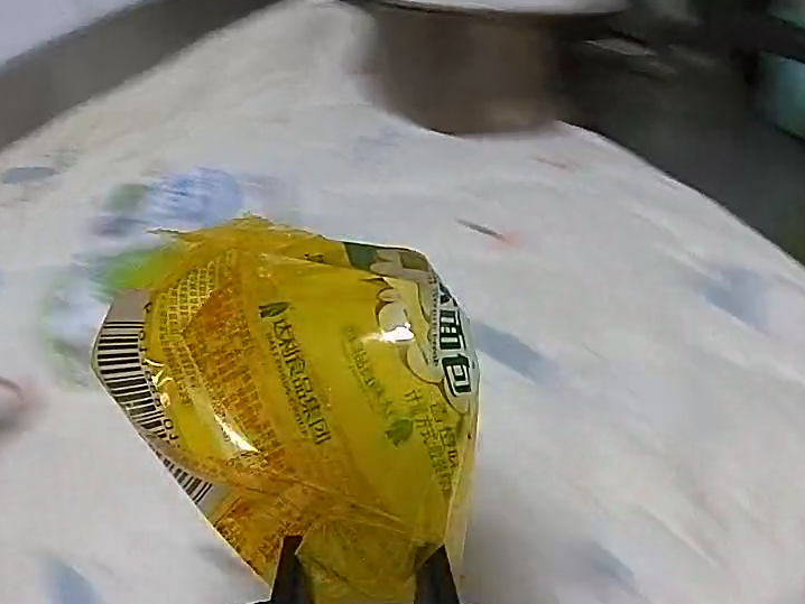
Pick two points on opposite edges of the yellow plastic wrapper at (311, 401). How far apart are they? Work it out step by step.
Real size ≈ 6.2 cm
Edges: (191, 497), (449, 292)
Size in pixels = √((449 - 191)² + (497 - 292)²) = 330 px
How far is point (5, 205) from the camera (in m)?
0.441
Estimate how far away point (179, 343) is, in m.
0.124
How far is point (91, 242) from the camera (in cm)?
42.3
